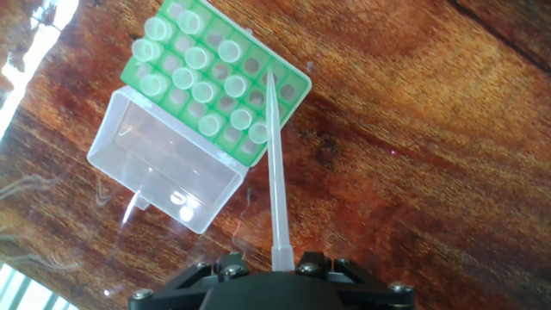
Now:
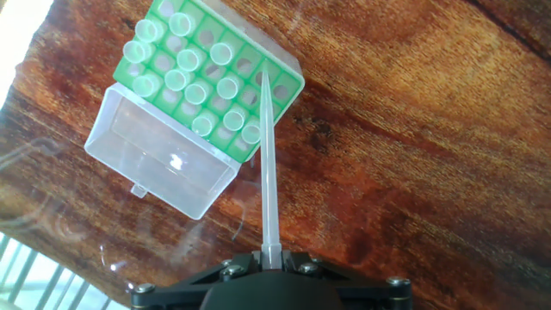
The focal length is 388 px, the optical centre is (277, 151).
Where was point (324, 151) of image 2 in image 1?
[329, 166]
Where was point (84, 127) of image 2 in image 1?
[87, 144]
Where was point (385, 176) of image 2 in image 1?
[392, 192]
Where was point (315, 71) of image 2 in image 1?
[319, 84]
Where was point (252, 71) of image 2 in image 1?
[259, 71]
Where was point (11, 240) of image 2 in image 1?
[4, 266]
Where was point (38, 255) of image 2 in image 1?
[31, 282]
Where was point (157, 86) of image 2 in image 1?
[165, 87]
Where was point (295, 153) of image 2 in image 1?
[300, 169]
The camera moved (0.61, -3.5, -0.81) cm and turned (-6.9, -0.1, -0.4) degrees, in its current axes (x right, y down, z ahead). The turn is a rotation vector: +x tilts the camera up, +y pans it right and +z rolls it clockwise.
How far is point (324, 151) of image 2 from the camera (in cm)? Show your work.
Same point in image 1: (329, 166)
Lens distortion: small
Corrected for the turn = (329, 166) rotated by (6.9, 0.1, 0.4) degrees = (330, 120)
Disparity in y = 120 - 151 = -31 px
Pixels from centre = 120 - 151 = -31 px
Depth = (focal length * move down - pixels from centre * move ahead) / disparity = (388 * (-3.5) - (-31) * (-0.81)) / (-31) = (-1358 - 25.11) / (-31) = -1383.11 / (-31) = 44.6 cm
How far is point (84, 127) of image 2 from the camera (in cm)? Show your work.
Same point in image 1: (87, 144)
Lens distortion: small
Corrected for the turn = (87, 144) rotated by (6.9, 0.1, 0.4) degrees = (86, 96)
Disparity in y = 96 - 127 = -31 px
Pixels from centre = 96 - 151 = -55 px
Depth = (focal length * move down - pixels from centre * move ahead) / disparity = (388 * (-3.5) - (-55) * (-0.81)) / (-31) = (-1358 - 44.55) / (-31) = -1402.55 / (-31) = 45.2 cm
